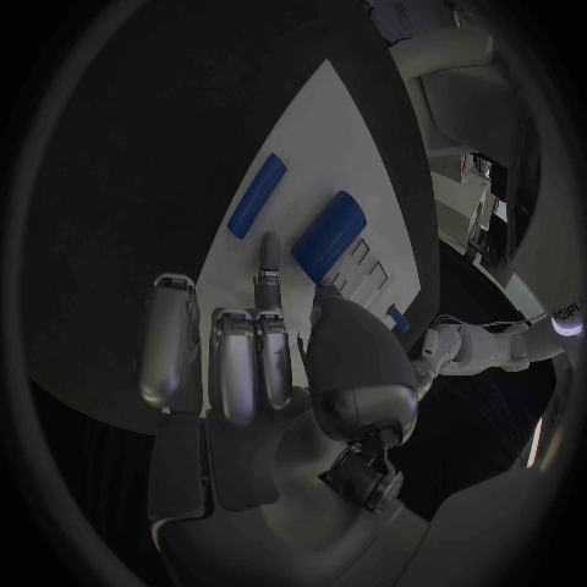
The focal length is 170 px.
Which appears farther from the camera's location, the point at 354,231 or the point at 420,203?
the point at 420,203

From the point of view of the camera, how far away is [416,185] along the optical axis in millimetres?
168

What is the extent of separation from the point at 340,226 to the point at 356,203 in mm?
21

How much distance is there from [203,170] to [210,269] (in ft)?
0.201

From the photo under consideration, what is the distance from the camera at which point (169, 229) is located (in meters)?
0.100

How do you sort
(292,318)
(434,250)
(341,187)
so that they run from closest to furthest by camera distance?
(341,187)
(292,318)
(434,250)

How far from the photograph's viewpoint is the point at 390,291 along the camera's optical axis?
24.2 cm

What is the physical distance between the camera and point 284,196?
12.0cm

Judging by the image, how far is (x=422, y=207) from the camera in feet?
0.634

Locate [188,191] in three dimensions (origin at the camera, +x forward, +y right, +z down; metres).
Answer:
(0.095, -0.071, -0.057)

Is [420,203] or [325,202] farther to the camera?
[420,203]

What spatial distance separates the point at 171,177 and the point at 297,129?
0.094m

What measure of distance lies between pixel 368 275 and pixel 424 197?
0.154 m

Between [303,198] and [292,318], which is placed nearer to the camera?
[303,198]

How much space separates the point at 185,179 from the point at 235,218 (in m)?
0.044

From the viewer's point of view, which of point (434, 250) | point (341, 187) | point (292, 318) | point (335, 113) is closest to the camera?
point (335, 113)

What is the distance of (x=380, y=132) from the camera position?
0.120 m

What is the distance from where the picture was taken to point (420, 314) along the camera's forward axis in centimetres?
40.7

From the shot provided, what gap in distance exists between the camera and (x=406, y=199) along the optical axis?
0.173 metres

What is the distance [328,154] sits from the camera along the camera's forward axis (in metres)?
0.115

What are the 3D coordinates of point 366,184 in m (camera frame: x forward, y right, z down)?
(0.141, 0.077, -0.087)

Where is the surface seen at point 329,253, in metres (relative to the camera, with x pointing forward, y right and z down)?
(0.125, 0.031, -0.024)
